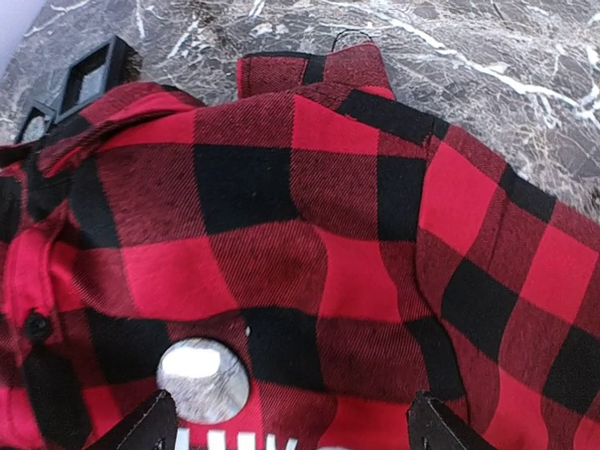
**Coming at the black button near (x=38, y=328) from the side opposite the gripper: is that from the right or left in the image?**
Left

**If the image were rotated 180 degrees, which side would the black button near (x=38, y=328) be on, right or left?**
Right

